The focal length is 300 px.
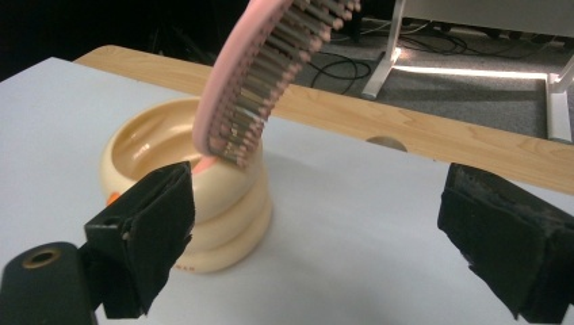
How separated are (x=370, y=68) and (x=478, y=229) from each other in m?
1.632

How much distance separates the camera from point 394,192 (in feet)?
0.860

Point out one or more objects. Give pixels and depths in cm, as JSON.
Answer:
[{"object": "cup", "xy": [203, 203], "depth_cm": 16.4}, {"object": "hairbrush", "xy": [271, 75], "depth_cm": 12.1}]

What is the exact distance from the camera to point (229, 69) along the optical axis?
0.110m

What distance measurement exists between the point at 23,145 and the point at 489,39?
2.101m

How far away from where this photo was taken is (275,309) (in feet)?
0.664

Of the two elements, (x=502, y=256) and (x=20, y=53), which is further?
(x=20, y=53)

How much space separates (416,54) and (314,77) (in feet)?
1.978

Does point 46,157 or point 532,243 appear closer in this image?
point 532,243

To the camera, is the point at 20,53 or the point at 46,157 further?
the point at 20,53

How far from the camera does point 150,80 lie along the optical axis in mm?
457

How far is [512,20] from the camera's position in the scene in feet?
4.089

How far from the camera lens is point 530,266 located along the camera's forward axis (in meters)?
0.062

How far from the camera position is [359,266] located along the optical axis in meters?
0.219

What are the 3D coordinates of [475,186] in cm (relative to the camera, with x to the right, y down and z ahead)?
(5.0, 0.6, 7.7)

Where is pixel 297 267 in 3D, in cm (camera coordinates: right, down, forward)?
(0.8, 8.0, 22.2)

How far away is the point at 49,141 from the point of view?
1.115ft

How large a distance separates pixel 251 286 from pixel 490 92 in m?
1.563
